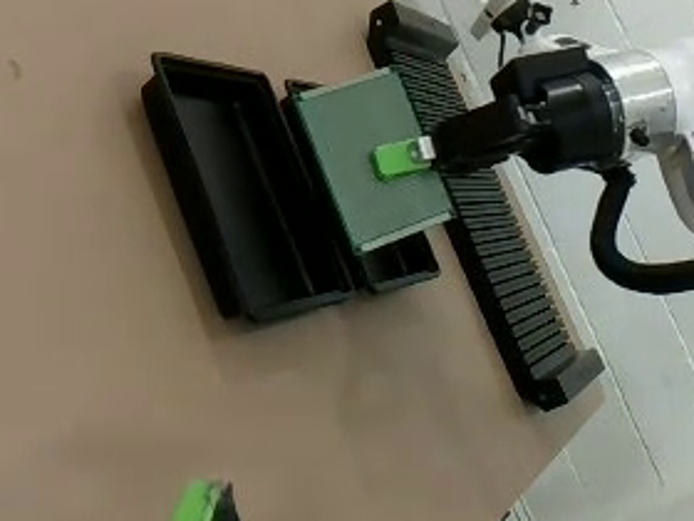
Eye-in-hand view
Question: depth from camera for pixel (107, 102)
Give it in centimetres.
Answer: Around 56 cm.

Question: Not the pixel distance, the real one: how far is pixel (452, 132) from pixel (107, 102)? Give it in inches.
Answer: Close to 9 in.

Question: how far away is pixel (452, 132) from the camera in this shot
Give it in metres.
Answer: Maybe 0.62 m.

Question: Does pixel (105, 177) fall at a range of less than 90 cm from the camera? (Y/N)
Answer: Y.

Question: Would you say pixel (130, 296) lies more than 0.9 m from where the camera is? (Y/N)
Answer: N.

